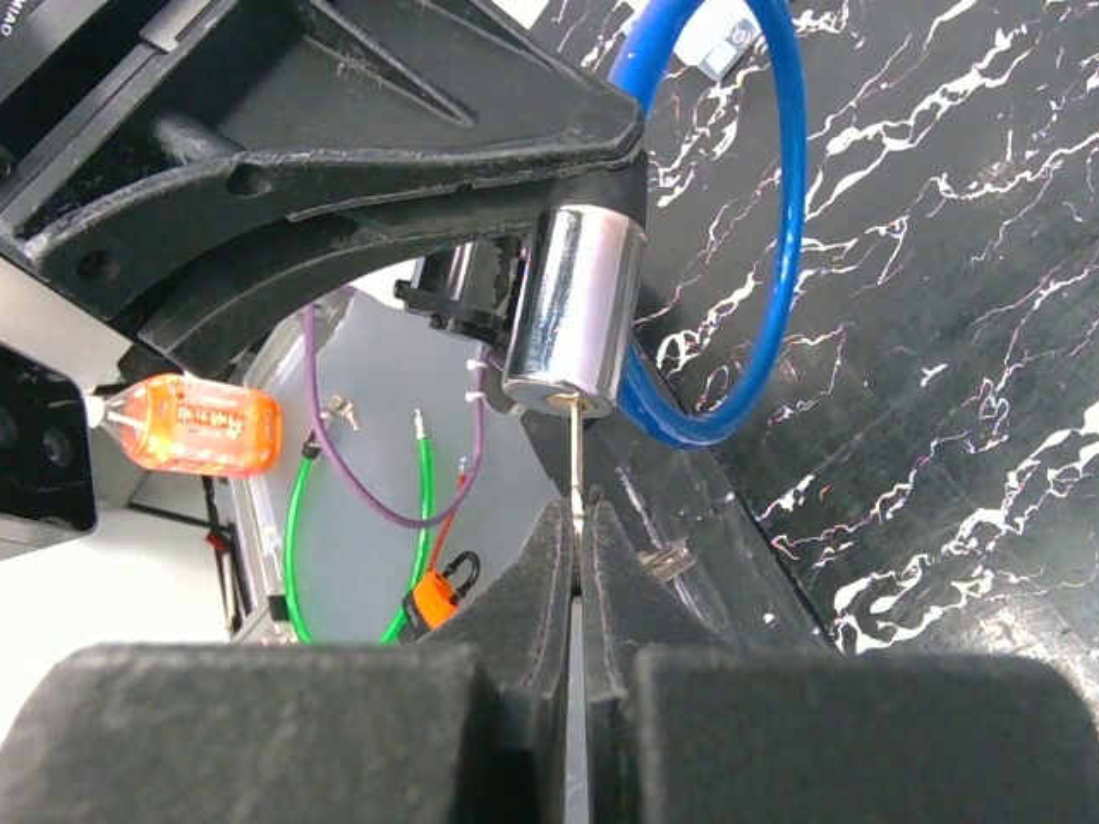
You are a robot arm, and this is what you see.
If a zoomed-in crop is centered on the cylinder at pixel (579, 290) and I want it on the orange bottle at pixel (189, 424) instead, which way do I slide the crop, right or left? left
If a torch held at the camera lights two identical objects, which ends up lit more strongly, the orange bottle at pixel (189, 424) or the cylinder at pixel (579, 290)? the cylinder
If the cylinder at pixel (579, 290) is tapped gently on its right side as the camera sees it, so it shifts a bit, are the orange bottle at pixel (189, 424) and the cylinder at pixel (579, 290) further apart or closer together afterwards? closer together
Rotate this image 180 degrees: would the orange bottle at pixel (189, 424) then appear higher than the cylinder at pixel (579, 290)? yes
If the camera were focused on the cylinder at pixel (579, 290), would switching to the orange bottle at pixel (189, 424) mean focusing nearer? no
